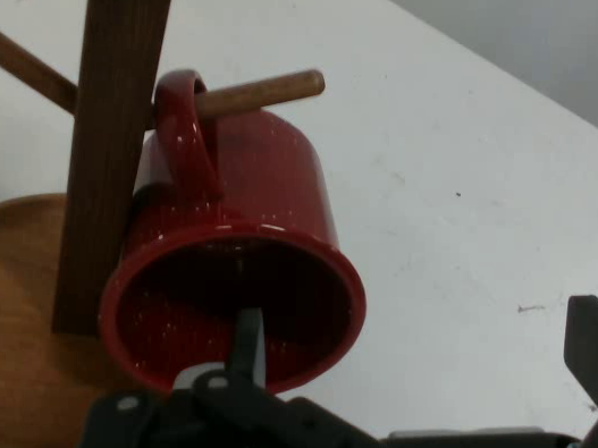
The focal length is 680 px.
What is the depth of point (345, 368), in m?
0.357
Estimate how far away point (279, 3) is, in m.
0.605
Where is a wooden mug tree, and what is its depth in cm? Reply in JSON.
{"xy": [22, 365], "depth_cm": 29.2}
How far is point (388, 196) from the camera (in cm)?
47.1
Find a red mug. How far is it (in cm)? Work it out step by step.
Location: (232, 235)
Edge pixels: (130, 219), (360, 279)
Size in the image = √((360 − 130)² + (279 − 219)²) = 238 px
Real size ≈ 8.7 cm
Depth = focal length × real size ÷ size in the image = 680 × 8.7 ÷ 238 = 24.9 cm
